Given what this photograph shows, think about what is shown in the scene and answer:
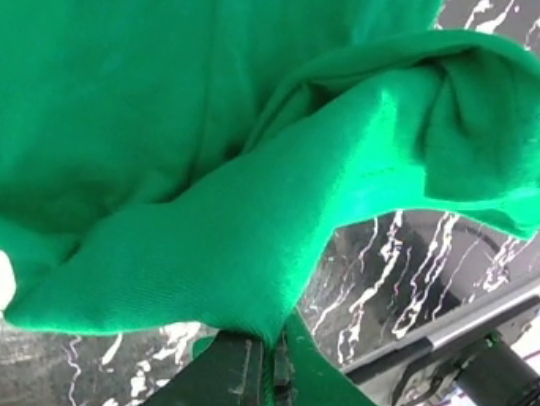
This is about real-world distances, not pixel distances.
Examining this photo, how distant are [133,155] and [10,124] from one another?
0.042 metres

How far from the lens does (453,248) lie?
0.434 m

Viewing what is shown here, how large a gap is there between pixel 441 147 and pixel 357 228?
175 mm

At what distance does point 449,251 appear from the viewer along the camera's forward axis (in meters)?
0.435

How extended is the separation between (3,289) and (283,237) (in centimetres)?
13.2

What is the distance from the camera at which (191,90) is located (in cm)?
20.7

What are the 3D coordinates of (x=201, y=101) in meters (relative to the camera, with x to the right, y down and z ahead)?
(-0.023, -0.034, 0.211)

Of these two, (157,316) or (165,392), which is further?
(157,316)

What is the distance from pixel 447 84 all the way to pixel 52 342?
0.187 m

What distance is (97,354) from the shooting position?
0.912ft

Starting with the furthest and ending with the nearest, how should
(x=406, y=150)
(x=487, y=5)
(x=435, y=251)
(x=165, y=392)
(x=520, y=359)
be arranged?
1. (x=520, y=359)
2. (x=435, y=251)
3. (x=487, y=5)
4. (x=406, y=150)
5. (x=165, y=392)

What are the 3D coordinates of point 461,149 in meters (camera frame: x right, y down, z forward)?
(0.052, -0.014, 0.166)

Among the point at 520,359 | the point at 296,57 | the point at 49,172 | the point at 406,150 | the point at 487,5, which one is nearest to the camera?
the point at 406,150

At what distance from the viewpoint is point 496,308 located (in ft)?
1.871

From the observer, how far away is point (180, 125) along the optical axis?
21.2 cm

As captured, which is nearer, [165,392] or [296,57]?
[165,392]

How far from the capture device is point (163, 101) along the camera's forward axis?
20.4cm

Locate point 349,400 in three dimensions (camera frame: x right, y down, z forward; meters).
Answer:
(0.011, 0.027, 0.083)

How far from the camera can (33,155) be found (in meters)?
0.190

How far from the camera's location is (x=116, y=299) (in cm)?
15.8

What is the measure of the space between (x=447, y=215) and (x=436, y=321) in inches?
5.68

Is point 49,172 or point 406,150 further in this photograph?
point 49,172
